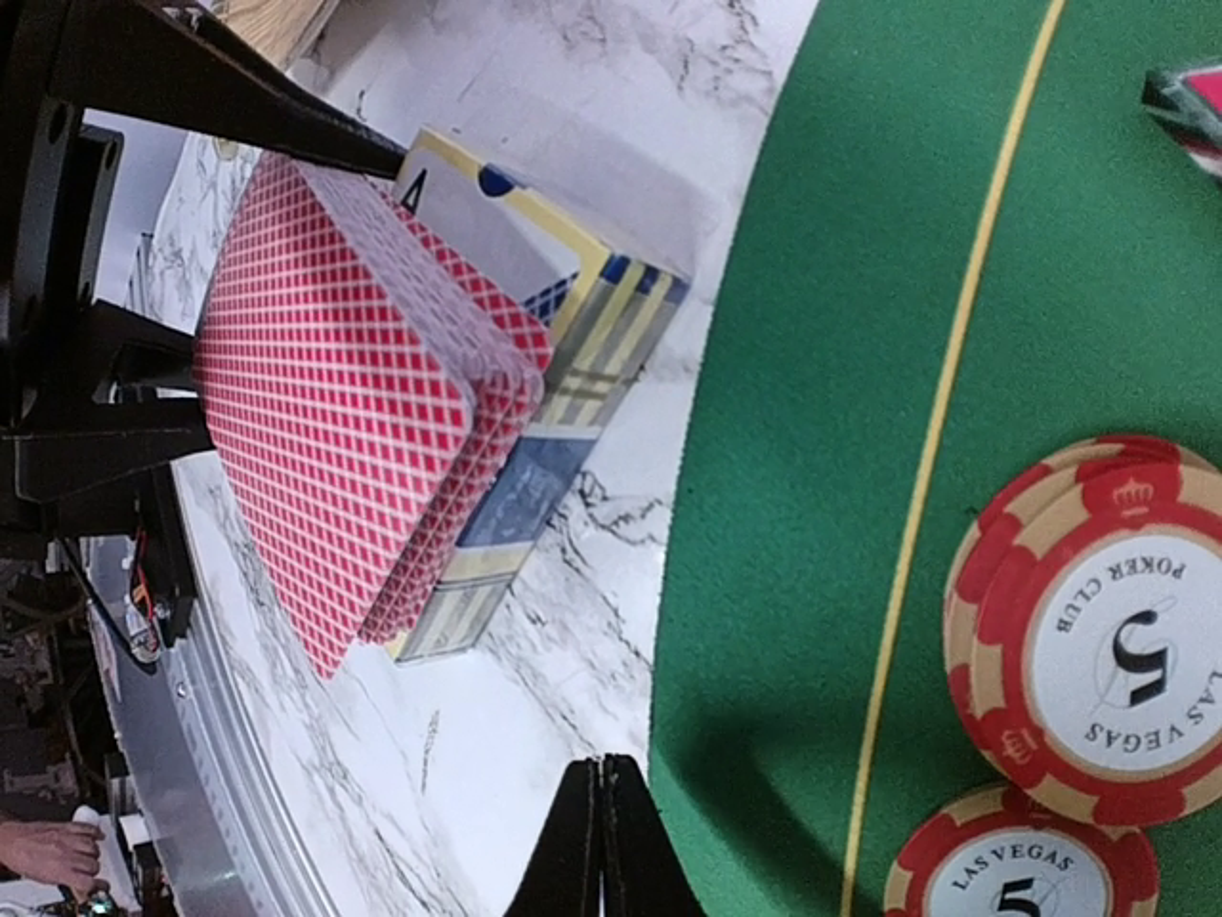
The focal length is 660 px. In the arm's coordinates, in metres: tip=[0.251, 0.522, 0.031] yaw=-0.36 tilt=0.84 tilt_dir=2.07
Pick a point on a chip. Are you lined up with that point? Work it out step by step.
Chip: pixel (1096, 650)
Spot straight below the gripper: (654, 759)
Error right in the image ≈ 0.066 m
Error up in the image ≈ 0.029 m
Image right, in the arm's axes = (cos(yaw), sin(yaw)) = (cos(-0.36), sin(-0.36)) = (0.936, -0.352)
Image up, in the arm's axes = (-sin(yaw), cos(yaw)) = (0.352, 0.936)
Move = error right × image right + error up × image up = 0.066 × (0.936, -0.352) + 0.029 × (0.352, 0.936) = (0.072, 0.004) m
New position = tip + move = (0.251, 0.522) + (0.072, 0.004) = (0.323, 0.526) m
Length of the move = √(0.072² + 0.004²) = 0.072 m
Lined up (within 0.02 m)? 0.072 ≥ 0.02, so no
